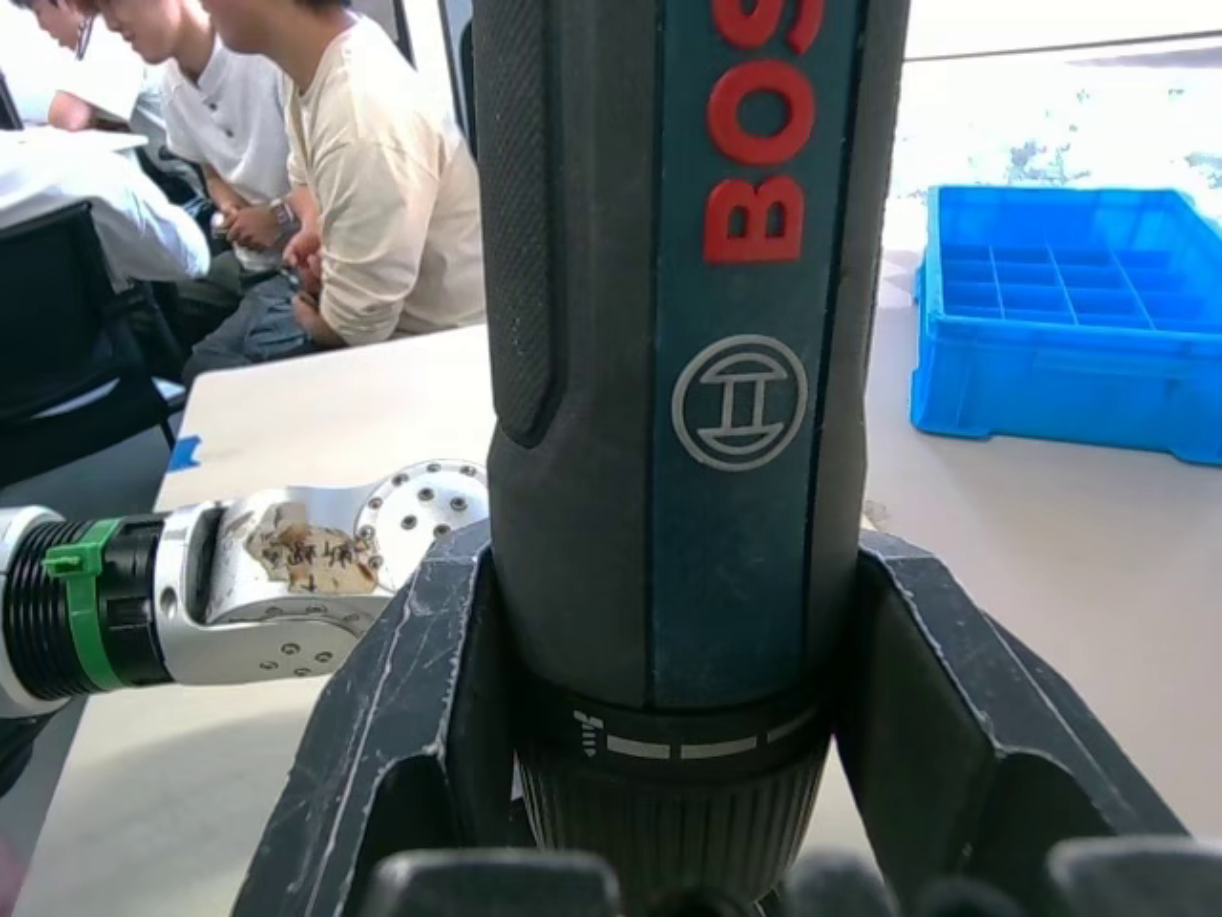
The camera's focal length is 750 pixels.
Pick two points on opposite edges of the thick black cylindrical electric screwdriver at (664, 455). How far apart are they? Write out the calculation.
Real span: about 3.4 cm
Endpoints: (491, 455), (863, 455)
Span in pixels = 863 - 491 = 372 px
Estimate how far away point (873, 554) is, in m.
0.076
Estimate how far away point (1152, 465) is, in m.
0.420
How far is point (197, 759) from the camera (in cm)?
30.4
